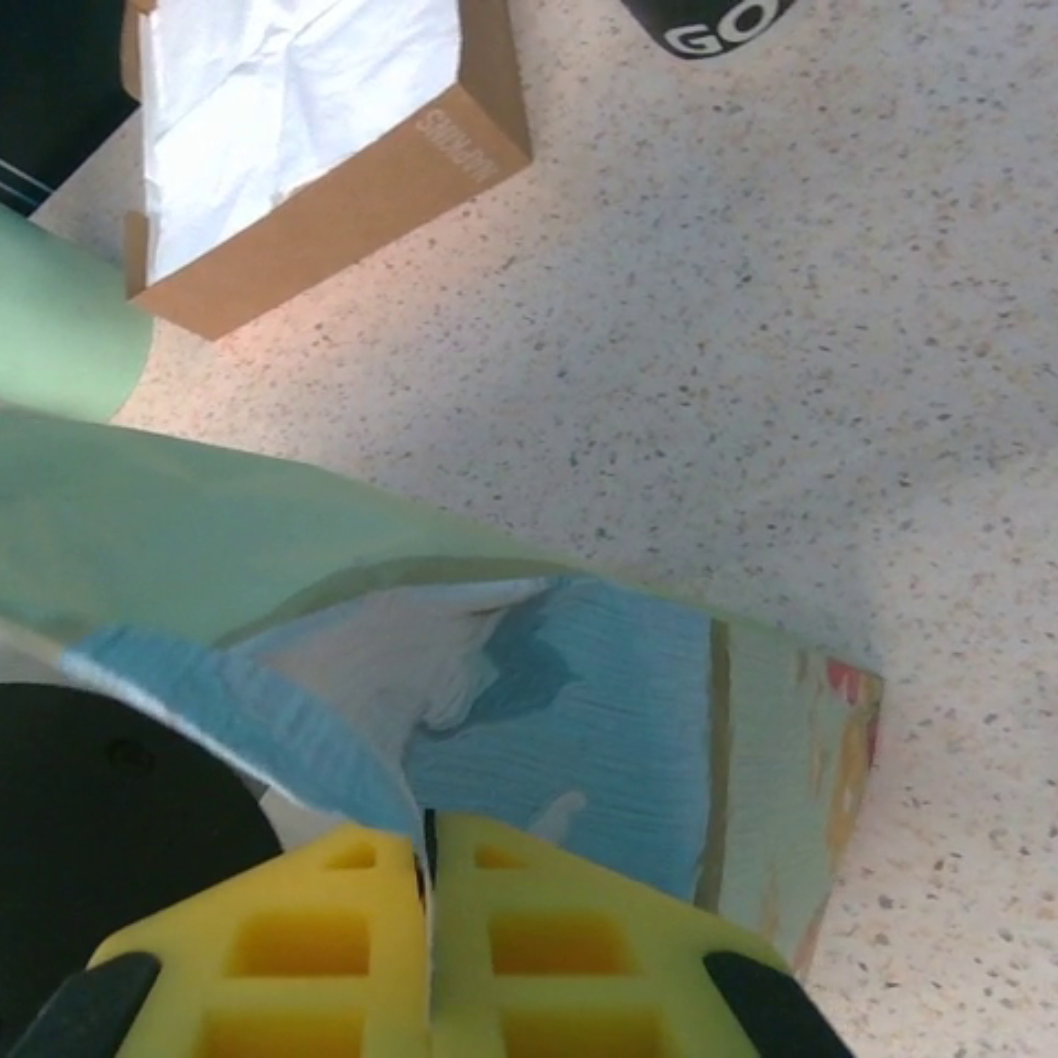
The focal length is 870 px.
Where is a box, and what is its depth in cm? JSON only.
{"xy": [468, 137], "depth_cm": 35.1}
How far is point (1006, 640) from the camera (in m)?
0.237
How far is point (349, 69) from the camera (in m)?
0.384
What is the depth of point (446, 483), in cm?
36.3
